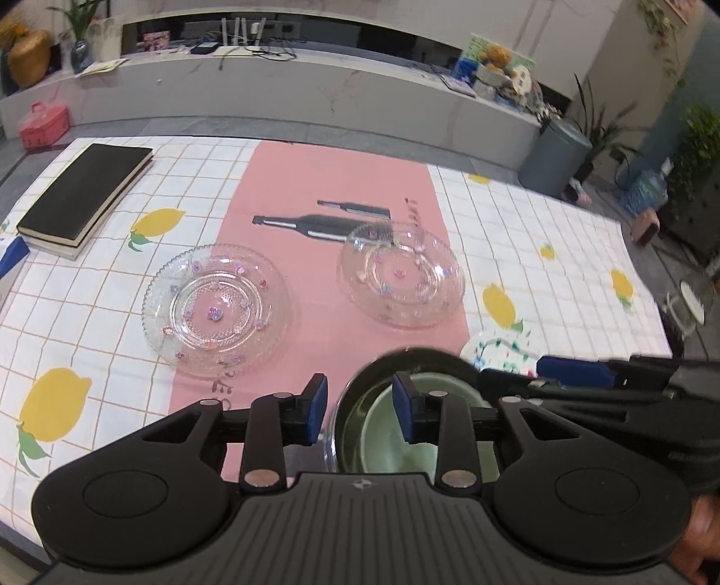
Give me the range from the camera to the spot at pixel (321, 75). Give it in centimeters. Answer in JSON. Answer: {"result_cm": 117.2}
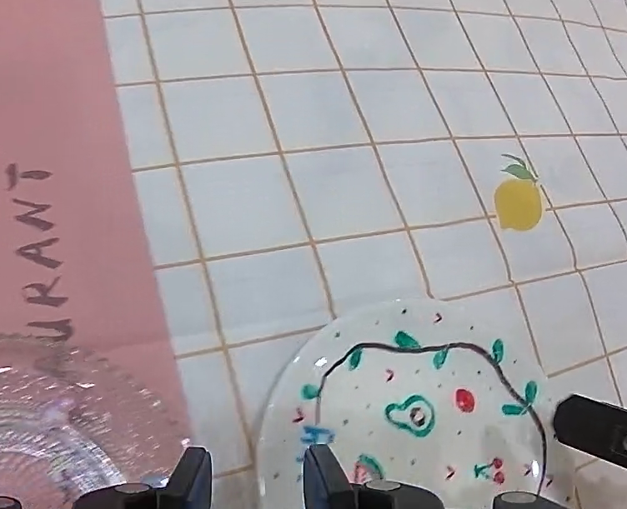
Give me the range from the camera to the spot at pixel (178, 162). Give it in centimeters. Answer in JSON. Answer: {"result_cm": 27.0}
